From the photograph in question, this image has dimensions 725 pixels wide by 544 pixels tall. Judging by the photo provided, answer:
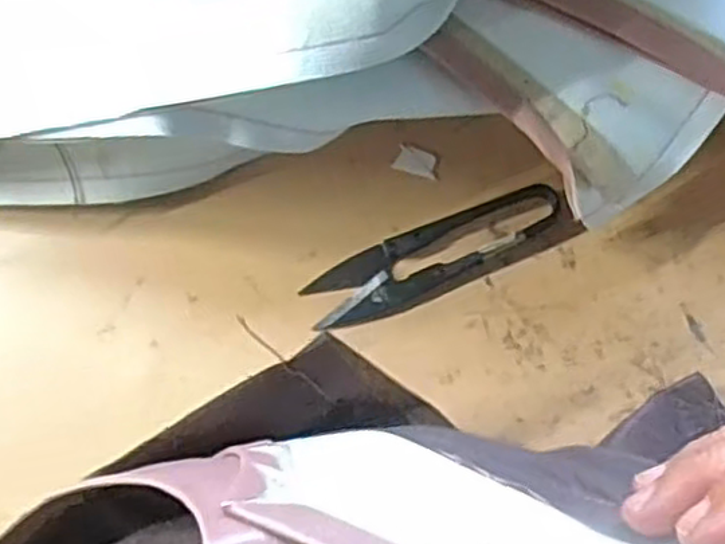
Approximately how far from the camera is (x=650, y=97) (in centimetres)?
27.7

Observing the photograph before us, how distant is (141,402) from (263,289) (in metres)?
0.059

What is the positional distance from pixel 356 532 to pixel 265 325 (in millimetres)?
110

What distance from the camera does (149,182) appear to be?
0.315m

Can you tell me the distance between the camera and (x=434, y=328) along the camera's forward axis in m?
0.306

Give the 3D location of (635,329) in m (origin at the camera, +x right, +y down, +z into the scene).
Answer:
(0.100, 0.021, 0.301)

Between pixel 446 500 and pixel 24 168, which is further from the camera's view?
pixel 24 168

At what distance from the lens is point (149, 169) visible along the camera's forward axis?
12.29 inches

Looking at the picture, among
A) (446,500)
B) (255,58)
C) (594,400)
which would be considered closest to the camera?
(446,500)

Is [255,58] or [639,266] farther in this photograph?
[639,266]

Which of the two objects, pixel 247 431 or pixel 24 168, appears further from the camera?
pixel 24 168

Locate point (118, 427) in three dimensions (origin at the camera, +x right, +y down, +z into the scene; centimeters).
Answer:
(-8.6, 5.5, 30.5)

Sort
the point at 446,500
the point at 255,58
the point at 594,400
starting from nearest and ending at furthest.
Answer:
the point at 446,500
the point at 255,58
the point at 594,400

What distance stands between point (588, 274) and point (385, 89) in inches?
4.01

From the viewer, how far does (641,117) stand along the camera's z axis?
278 mm

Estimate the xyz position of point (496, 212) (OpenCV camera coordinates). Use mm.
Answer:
(51, -22, 315)

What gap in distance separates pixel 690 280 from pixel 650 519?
0.440 ft

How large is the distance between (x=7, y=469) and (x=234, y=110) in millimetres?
153

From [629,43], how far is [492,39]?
0.152ft

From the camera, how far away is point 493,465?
23.4cm

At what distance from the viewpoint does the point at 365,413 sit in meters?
0.269

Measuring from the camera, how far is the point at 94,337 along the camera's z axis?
316 mm

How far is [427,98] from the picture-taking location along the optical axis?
28.6 centimetres
